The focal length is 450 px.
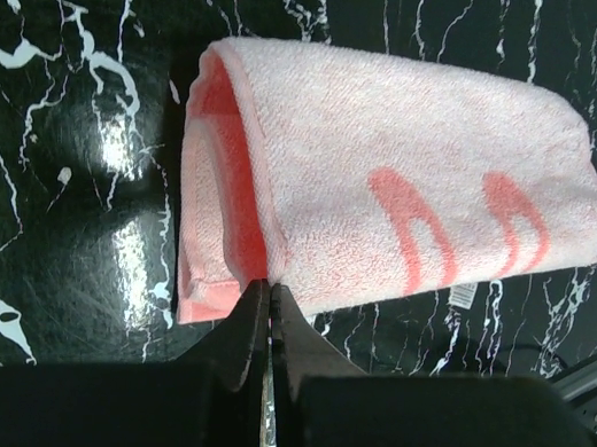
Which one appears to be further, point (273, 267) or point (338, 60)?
point (338, 60)

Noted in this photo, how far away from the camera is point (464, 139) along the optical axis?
0.738ft

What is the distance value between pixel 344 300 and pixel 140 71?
0.128 metres

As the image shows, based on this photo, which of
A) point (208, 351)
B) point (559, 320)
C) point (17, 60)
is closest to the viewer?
point (208, 351)

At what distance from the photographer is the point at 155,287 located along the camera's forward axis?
0.217 m

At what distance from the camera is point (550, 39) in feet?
1.085

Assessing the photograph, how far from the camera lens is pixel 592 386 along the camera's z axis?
54.5 centimetres

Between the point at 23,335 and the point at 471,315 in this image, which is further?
the point at 471,315

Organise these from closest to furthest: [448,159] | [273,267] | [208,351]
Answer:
[208,351] → [273,267] → [448,159]

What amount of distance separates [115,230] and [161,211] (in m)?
0.023

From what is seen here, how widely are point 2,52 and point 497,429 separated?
19.6 cm

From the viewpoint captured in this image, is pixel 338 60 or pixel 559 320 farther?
pixel 559 320

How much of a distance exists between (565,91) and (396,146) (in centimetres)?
23.9

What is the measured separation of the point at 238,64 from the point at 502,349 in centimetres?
36.5

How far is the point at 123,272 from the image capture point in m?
0.206

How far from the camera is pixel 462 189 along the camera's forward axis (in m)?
0.212

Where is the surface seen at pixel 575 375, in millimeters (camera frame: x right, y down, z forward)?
(313, 172, 512)

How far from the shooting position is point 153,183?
8.02 inches

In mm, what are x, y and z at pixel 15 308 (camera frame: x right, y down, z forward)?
(-122, 37, 185)

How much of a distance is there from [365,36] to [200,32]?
0.094 m

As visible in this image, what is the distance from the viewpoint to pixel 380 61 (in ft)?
0.662

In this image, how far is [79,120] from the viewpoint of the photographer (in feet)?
0.593

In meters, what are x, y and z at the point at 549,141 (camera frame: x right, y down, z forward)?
(0.144, -0.047, 0.264)
